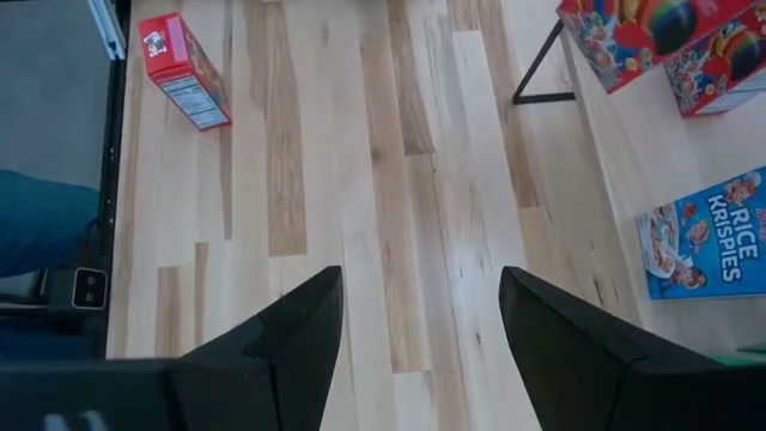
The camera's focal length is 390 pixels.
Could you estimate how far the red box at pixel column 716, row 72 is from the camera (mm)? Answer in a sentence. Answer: That's 320 millimetres.
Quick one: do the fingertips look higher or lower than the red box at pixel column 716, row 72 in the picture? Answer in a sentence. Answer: In the picture, the fingertips appear lower than the red box at pixel column 716, row 72.
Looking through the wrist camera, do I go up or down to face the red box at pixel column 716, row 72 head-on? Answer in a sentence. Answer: It's up.
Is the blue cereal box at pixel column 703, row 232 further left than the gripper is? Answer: no
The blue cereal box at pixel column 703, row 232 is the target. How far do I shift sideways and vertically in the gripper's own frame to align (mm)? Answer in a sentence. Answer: It's 206 millimetres to the right and 46 millimetres down in the gripper's frame.
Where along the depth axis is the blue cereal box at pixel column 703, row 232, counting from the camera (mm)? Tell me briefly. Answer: Around 262 millimetres.
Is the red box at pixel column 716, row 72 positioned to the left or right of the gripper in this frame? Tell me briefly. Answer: Confirmed: right.
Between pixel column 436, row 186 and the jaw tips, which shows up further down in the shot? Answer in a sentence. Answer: The jaw tips are further down in the shot.
